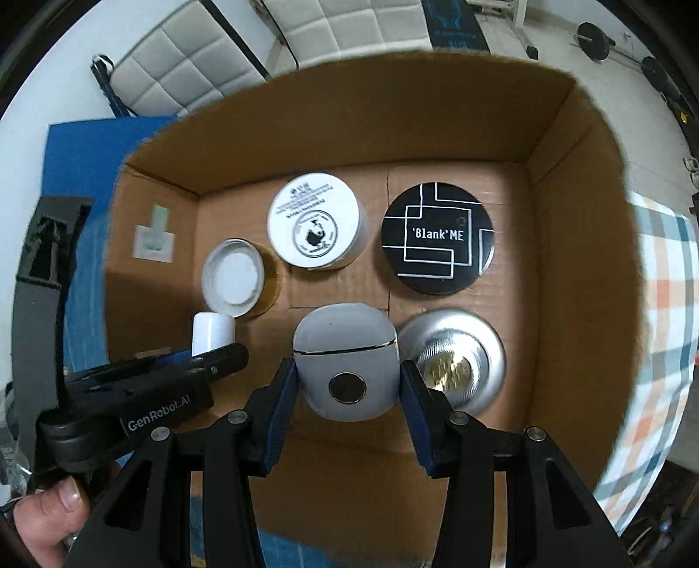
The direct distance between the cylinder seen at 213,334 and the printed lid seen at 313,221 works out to 100 mm.
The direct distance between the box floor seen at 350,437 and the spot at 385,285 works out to 126 mm.
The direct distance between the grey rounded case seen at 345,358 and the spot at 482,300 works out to 119 mm.
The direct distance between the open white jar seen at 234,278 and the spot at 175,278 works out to 82 mm.
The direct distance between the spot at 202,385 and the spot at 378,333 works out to 78 mm.
